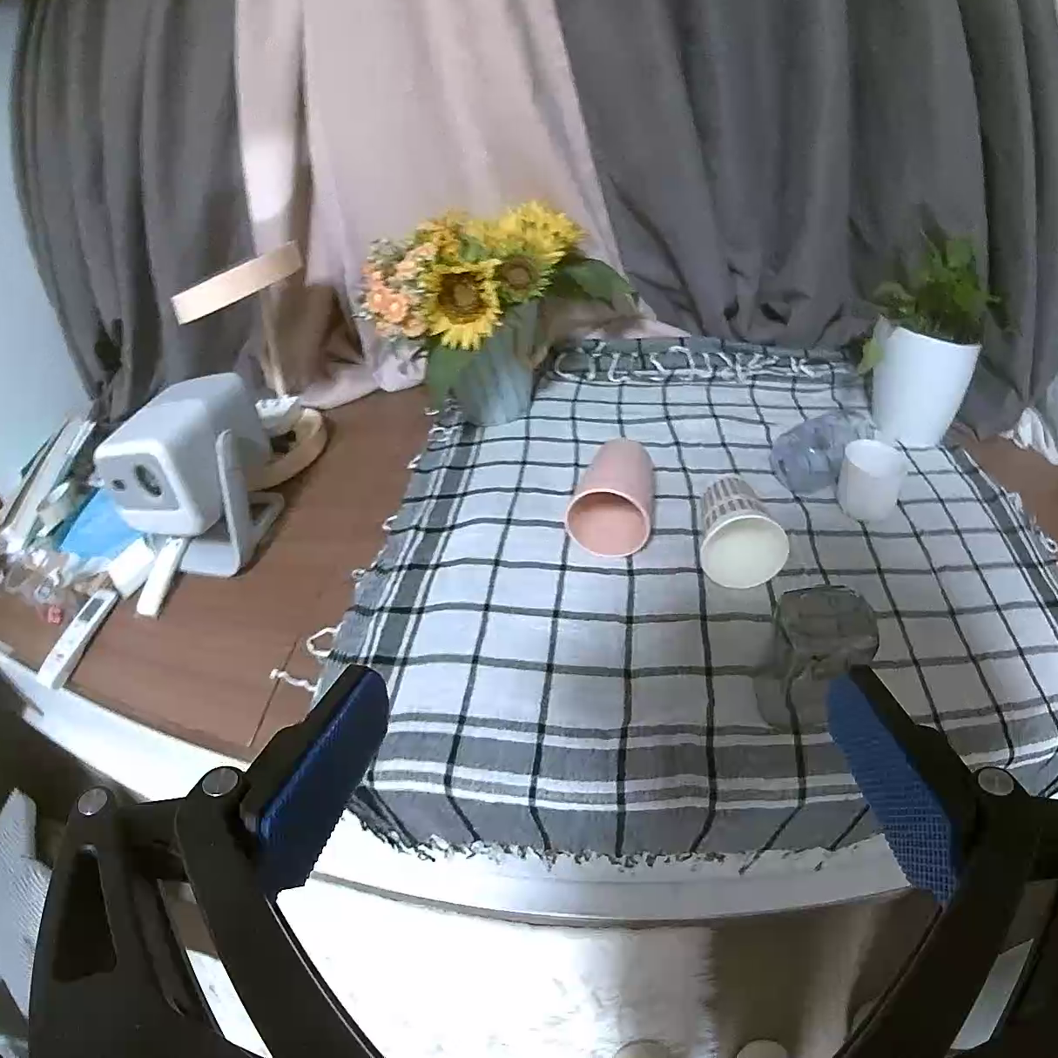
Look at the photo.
[request] To bring the pink cup at column 610, row 509 to the white cup at column 872, row 474, is the motion to the right or to the left in the image?
[reply] right
[request] right or left: where does the checked cloth at column 571, row 697 have to go to get to the white plant pot at column 919, row 375?
[reply] right
[request] If the white cup at column 872, row 474 were slid to the checked cloth at column 571, row 697, which way would it move in the image, down or up?
[reply] down
[request] Can you tell whether the checked cloth at column 571, row 697 is farther from the camera or closer to it than the white plant pot at column 919, row 375?
[reply] closer
[request] In the robot's view, is the pink cup at column 610, row 509 wider than 0.03 metres?
[reply] yes
[request] Picture-wise, is the pink cup at column 610, row 509 up or down from the checked cloth at column 571, row 697?
[reply] up
[request] To reach the white plant pot at column 919, row 375, which vertical direction in the picture must the checked cloth at column 571, row 697 travel?
[reply] up
